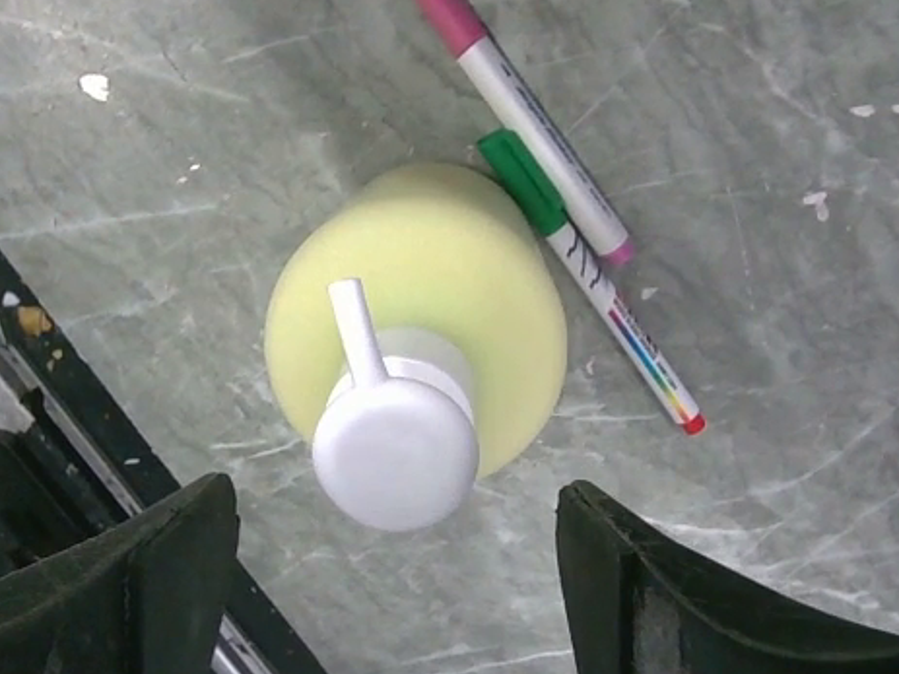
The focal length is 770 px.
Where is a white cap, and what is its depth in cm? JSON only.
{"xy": [397, 453], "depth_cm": 13.7}
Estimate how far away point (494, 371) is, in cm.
17.8
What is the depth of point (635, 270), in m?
0.29
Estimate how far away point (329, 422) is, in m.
0.14
